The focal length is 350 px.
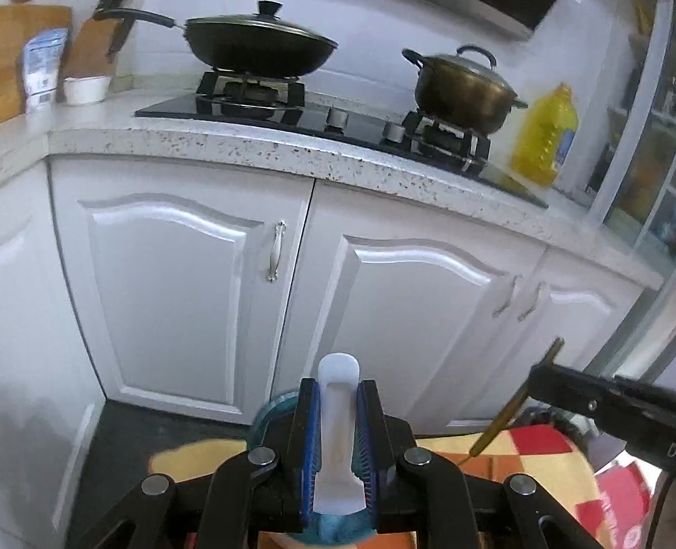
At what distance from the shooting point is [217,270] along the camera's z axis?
0.560m

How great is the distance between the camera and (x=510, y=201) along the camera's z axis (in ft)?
1.724

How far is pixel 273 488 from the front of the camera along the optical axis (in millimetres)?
68

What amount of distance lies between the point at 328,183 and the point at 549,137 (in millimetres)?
811

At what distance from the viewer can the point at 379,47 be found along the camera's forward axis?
0.847 metres

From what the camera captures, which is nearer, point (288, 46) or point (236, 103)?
point (288, 46)

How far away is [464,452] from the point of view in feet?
1.306

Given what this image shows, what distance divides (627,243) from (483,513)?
3.748 ft

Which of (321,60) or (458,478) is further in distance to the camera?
(321,60)

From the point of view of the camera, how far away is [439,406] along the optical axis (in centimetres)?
85.1

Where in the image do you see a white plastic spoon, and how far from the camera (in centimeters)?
(339, 437), 11.2 centimeters

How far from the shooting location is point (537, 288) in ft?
2.075

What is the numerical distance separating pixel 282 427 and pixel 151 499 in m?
0.045

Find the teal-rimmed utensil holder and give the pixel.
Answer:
(266, 420)

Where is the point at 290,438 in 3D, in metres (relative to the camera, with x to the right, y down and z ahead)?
(-0.013, 0.045, 0.086)

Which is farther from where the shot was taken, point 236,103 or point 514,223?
point 236,103

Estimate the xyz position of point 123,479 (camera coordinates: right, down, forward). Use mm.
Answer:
(-537, 493, 621)

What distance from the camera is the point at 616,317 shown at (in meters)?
0.719

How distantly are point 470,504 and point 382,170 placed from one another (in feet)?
1.470
